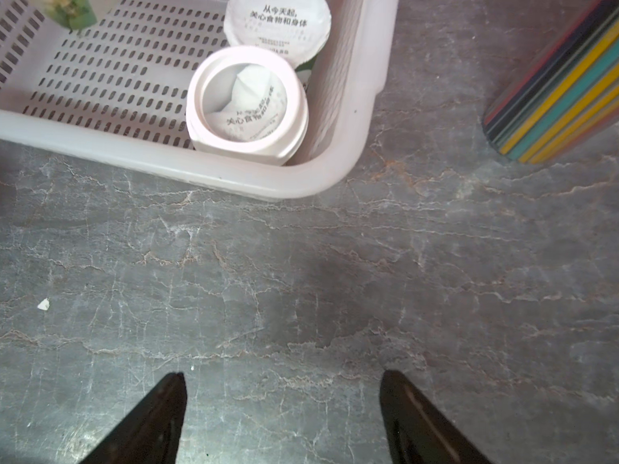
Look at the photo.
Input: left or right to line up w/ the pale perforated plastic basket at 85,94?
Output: My answer: left.
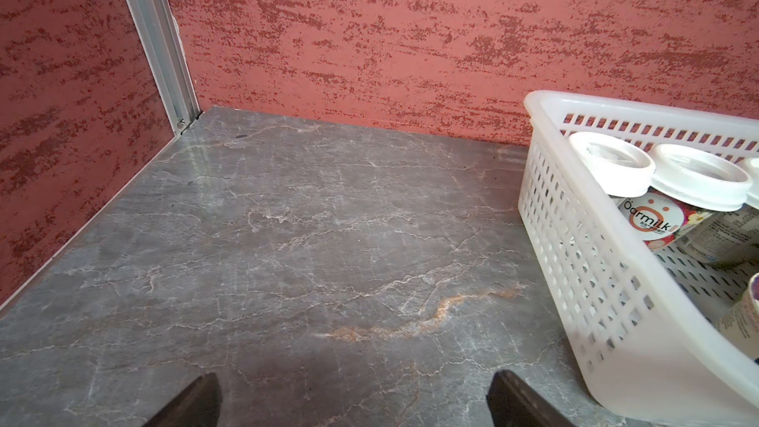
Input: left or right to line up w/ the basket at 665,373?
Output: My answer: right.
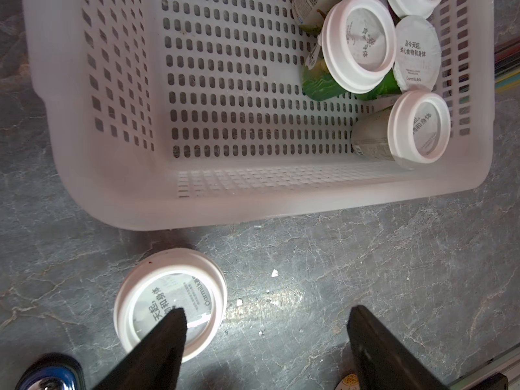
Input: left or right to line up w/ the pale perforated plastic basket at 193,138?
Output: My answer: left.
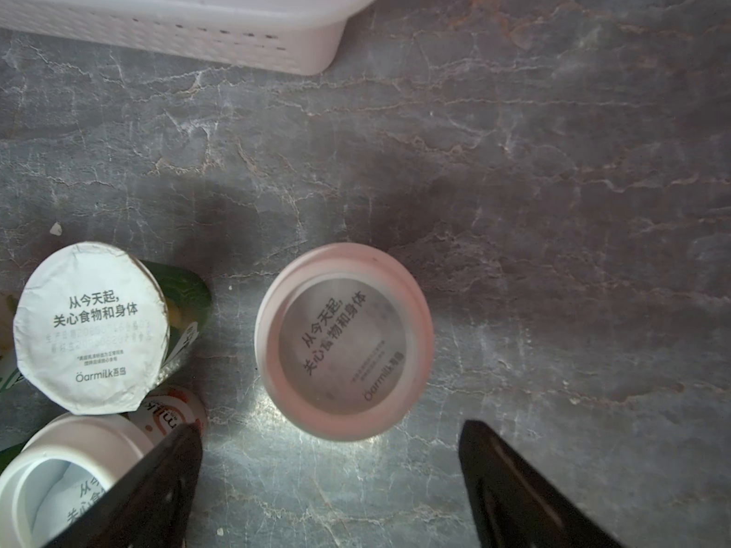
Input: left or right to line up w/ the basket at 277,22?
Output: My answer: left.
